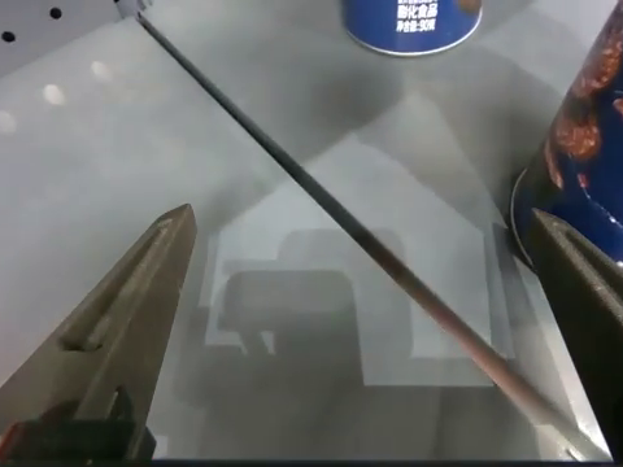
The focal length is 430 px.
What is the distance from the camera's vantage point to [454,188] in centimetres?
15.9

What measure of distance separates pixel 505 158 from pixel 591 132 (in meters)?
0.062

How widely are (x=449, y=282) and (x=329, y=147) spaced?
0.243 ft

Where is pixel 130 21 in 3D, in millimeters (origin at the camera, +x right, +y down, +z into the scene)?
(-96, -113, 233)

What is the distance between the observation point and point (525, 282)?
0.137m

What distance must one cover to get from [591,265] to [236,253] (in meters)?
0.111

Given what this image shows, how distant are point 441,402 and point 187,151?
13.9 centimetres

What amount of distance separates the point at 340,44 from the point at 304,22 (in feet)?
0.084

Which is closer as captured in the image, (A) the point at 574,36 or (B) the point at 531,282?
(B) the point at 531,282

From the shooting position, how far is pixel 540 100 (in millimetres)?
174

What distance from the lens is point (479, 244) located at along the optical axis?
14.6cm

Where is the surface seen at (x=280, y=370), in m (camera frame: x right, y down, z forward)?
(-0.010, 0.044, 0.136)

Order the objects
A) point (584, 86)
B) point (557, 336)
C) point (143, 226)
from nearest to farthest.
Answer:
point (584, 86) < point (557, 336) < point (143, 226)

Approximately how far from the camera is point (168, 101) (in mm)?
201

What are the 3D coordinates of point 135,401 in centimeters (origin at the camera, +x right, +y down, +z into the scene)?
(-3.5, 3.4, 8.6)

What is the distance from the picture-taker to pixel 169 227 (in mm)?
114

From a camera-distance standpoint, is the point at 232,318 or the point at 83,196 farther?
the point at 83,196

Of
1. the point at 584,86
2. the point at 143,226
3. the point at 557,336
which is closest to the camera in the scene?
the point at 584,86

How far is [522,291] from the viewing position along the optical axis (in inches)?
5.34

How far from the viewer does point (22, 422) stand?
6.5 centimetres

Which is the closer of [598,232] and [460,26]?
[598,232]

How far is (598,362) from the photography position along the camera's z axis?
9.0 cm

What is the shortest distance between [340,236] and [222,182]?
5.5 cm
